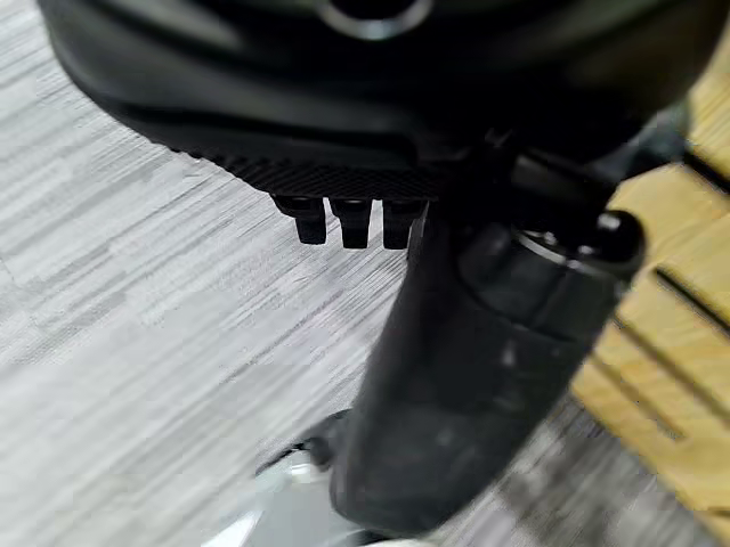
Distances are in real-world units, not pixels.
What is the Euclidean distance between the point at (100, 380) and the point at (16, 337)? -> ~204 mm
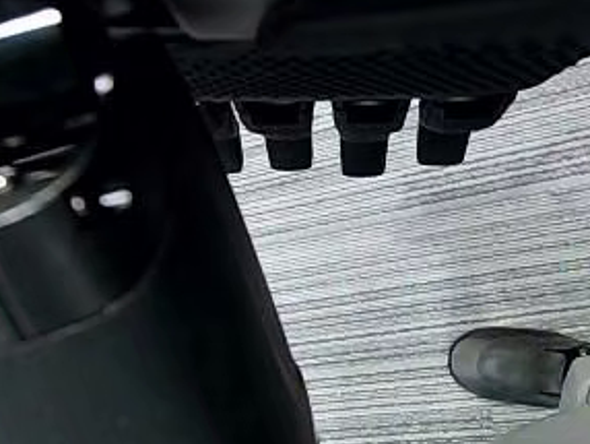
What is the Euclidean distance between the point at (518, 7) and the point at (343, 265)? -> ~580 mm
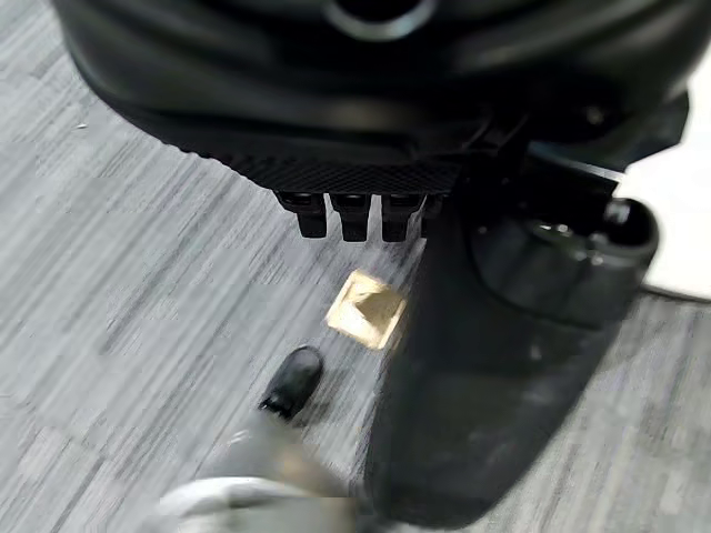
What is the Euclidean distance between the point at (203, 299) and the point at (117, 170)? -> ~301 mm
